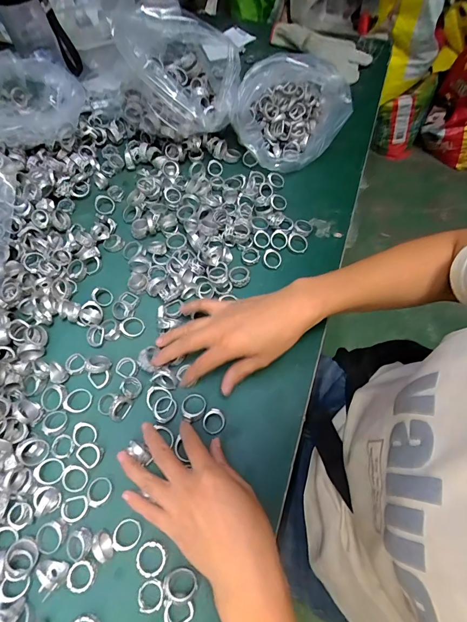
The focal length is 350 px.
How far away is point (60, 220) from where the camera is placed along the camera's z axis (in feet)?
1.521

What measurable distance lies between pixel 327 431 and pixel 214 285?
0.754 ft

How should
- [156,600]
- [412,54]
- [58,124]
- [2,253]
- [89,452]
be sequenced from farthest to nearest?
[412,54]
[58,124]
[2,253]
[89,452]
[156,600]

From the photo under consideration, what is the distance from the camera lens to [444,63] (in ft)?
4.576

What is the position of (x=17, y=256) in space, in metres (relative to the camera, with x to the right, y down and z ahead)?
(-0.275, -0.069, 0.445)

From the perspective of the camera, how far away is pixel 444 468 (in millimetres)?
219

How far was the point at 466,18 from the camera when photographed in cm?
125.3

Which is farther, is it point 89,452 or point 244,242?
point 244,242

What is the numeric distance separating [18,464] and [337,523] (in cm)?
32.8

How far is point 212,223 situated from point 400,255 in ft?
0.760

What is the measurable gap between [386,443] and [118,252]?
0.370m

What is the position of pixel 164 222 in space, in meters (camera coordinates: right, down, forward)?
(-0.092, -0.119, 0.467)

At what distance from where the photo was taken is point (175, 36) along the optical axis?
17.79 inches

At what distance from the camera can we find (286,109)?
0.517 metres

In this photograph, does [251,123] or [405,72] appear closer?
[251,123]

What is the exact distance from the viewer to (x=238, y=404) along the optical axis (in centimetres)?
37.0

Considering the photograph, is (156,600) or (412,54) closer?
(156,600)

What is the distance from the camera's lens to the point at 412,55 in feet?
4.303

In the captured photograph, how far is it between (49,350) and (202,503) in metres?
0.251

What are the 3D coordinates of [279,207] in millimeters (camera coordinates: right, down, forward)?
(63, -144, 484)

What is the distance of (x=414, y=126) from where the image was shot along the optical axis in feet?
5.198

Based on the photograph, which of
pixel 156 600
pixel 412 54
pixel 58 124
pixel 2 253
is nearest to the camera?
pixel 156 600

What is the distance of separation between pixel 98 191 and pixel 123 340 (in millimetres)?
238
